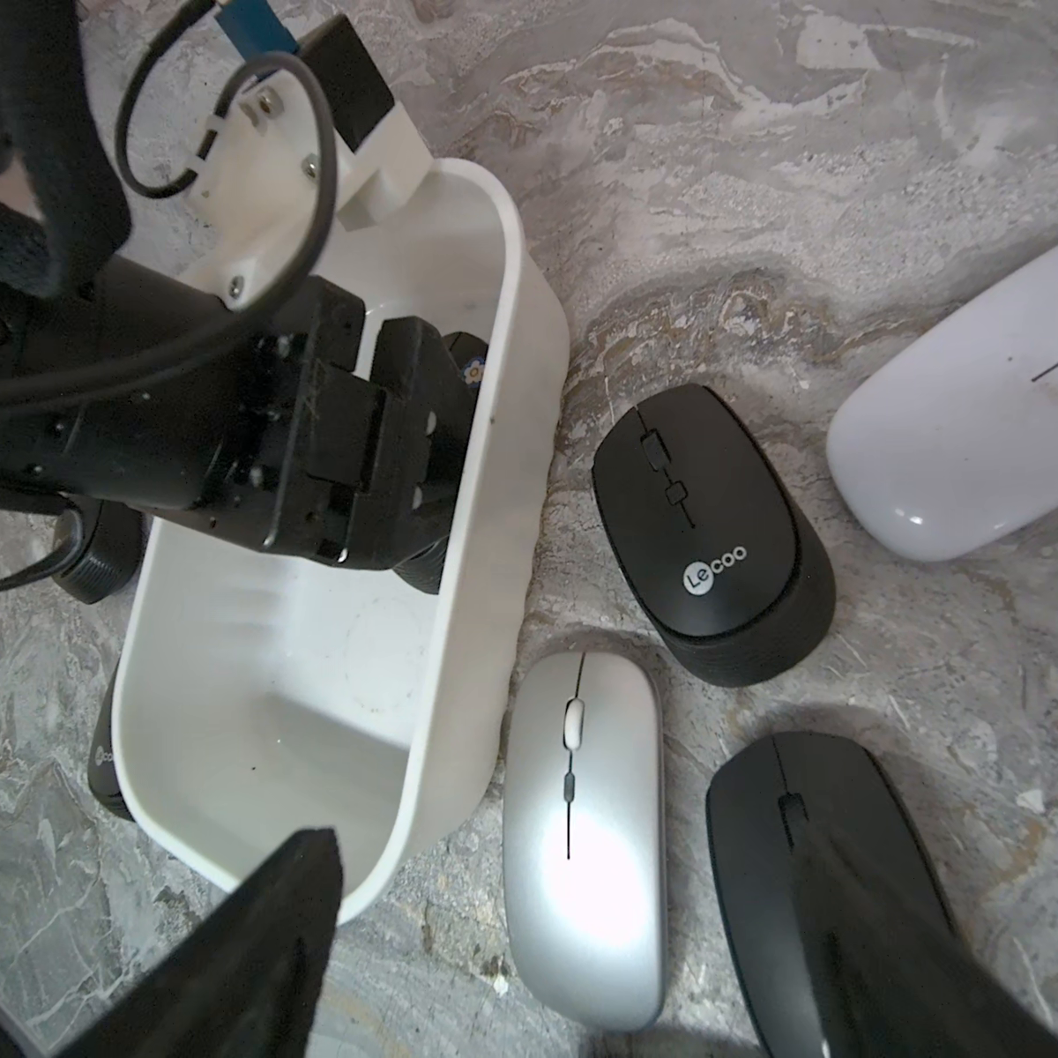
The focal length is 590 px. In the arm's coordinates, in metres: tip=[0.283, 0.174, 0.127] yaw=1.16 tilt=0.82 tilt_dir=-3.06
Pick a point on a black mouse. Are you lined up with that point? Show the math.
Black mouse: pixel (718, 548)
Spot straight below the gripper: (720, 771)
Offset right in the image ≈ 0.007 m
Offset up in the image ≈ 0.062 m
Image right, in the arm's axes = (cos(yaw), sin(yaw)) = (cos(1.16), sin(1.16)) = (0.399, 0.917)
Image up, in the arm's axes = (-sin(yaw), cos(yaw)) = (-0.917, 0.399)
Move = offset right * image right + offset up * image up = 0.007 * (0.399, 0.917) + 0.062 * (-0.917, 0.399) = (-0.054, 0.031) m
New position = tip + move = (0.283, 0.174) + (-0.054, 0.031) = (0.229, 0.205) m
Distance to move = sqrt((-0.054)^2 + 0.031^2) = 0.062 m
Lined up (within 0.02 m)? 0.062 >= 0.02, so no
